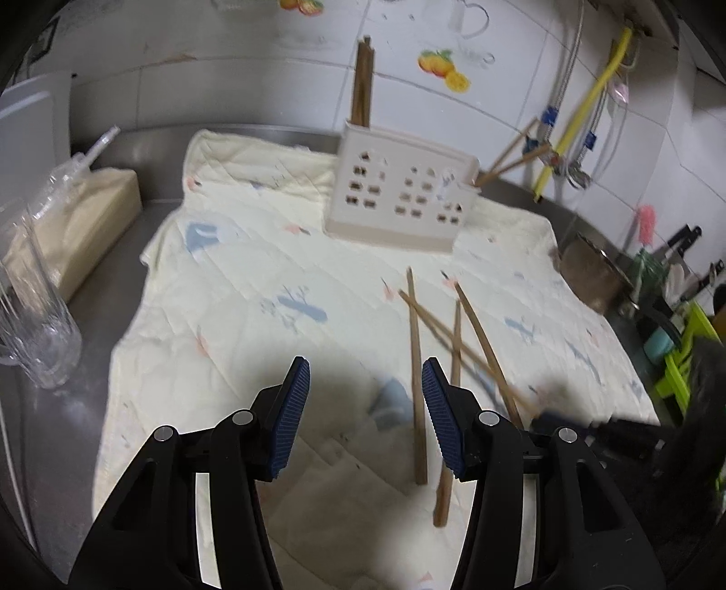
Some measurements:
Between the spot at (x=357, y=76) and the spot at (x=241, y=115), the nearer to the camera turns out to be the spot at (x=357, y=76).
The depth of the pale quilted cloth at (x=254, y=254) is 28.2 cm.
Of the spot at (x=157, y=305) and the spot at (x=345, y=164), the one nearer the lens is the spot at (x=157, y=305).
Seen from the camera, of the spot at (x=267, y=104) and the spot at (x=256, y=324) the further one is the spot at (x=267, y=104).
